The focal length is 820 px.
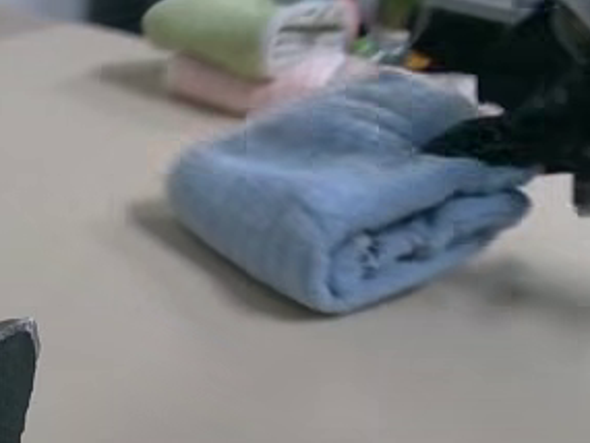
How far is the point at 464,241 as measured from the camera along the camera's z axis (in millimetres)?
408

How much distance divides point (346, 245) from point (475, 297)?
0.088 m

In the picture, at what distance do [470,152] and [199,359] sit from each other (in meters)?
0.177

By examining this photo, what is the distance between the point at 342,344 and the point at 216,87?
34.9 cm

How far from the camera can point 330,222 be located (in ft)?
1.110

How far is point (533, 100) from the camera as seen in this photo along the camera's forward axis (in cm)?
39.9

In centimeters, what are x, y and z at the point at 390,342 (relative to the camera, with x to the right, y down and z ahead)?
(3.9, 5.1, 34.0)

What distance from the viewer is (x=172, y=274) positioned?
35.6 cm

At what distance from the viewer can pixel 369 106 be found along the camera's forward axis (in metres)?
0.416

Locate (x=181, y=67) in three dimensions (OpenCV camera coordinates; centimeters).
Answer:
(-8.9, -11.9, 63.6)

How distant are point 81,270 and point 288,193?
0.307ft

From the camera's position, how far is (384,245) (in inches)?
14.42

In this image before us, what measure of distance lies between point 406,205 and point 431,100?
7.8 centimetres

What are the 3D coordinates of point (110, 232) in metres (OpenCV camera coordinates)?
(-0.088, 0.006, 0.387)

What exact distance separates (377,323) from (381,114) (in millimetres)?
112

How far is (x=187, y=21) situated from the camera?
62.9 centimetres

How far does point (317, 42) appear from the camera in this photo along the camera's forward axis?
26.82 inches

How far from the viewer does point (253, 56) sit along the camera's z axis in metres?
0.611
